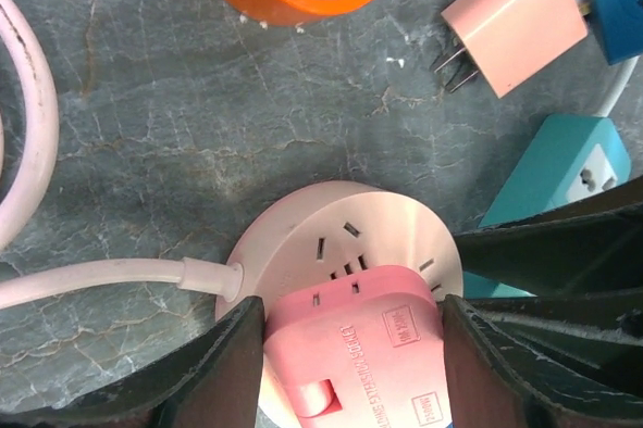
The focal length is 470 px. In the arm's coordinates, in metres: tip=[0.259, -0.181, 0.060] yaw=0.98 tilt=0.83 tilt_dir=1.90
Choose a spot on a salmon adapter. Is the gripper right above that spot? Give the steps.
Salmon adapter: pixel (354, 328)
Where the gripper would land: (353, 306)
Gap right in the picture ~ -0.006 m
Gap up in the picture ~ -0.003 m
Picture right, in the arm's axes = (cos(yaw), sin(yaw)) = (cos(0.98), sin(0.98)) = (0.557, 0.830)
Picture up, in the arm's axes = (-sin(yaw), cos(yaw)) = (-0.830, 0.557)
Move = gap right * picture right + gap up * picture up = -0.006 * (0.557, 0.830) + (-0.003) * (-0.830, 0.557) = (-0.001, -0.007) m
Target = tip + move = (0.259, -0.181) + (-0.001, -0.007) = (0.258, -0.188) m
Length of the move = sqrt((-0.001)**2 + (-0.007)**2) = 0.007 m
Lined up (within 0.02 m)? 0.007 < 0.02, so yes
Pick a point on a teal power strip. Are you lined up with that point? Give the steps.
Teal power strip: pixel (575, 164)
Where the gripper would land: (353, 306)
Gap right in the picture ~ 0.141 m
Gap up in the picture ~ 0.037 m
Picture right, in the arm's axes = (cos(yaw), sin(yaw)) = (cos(0.98), sin(0.98)) = (0.557, 0.830)
Picture up, in the arm's axes = (-sin(yaw), cos(yaw)) = (-0.830, 0.557)
Move = gap right * picture right + gap up * picture up = 0.141 * (0.557, 0.830) + 0.037 * (-0.830, 0.557) = (0.048, 0.138) m
Target = tip + move = (0.259, -0.181) + (0.048, 0.138) = (0.307, -0.043) m
Length of the move = sqrt(0.048**2 + 0.138**2) = 0.146 m
Lined up (within 0.02 m)? 0.146 >= 0.02, so no
